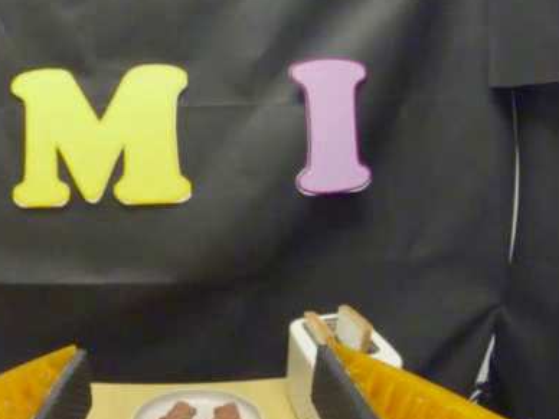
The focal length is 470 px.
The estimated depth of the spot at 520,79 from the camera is 39.3in.
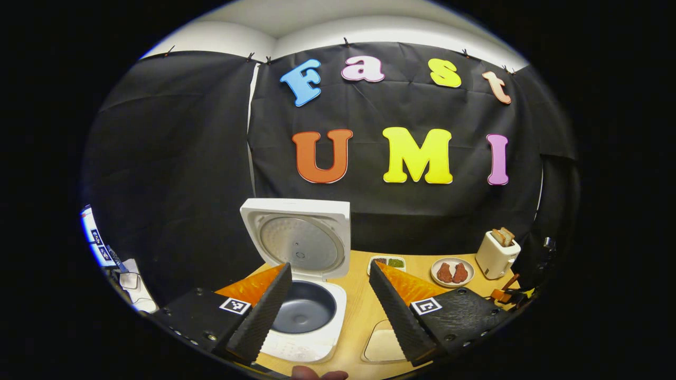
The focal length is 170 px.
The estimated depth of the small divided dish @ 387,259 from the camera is 23.6in.
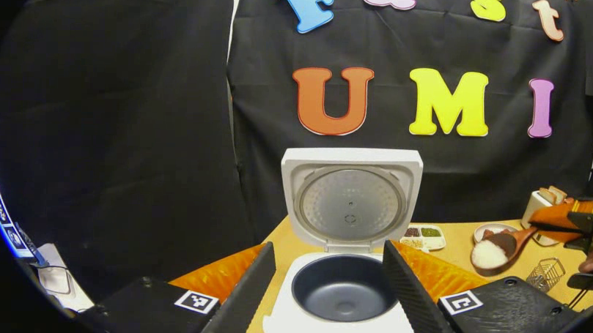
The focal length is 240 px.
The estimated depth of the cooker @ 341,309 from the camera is 14.2in.
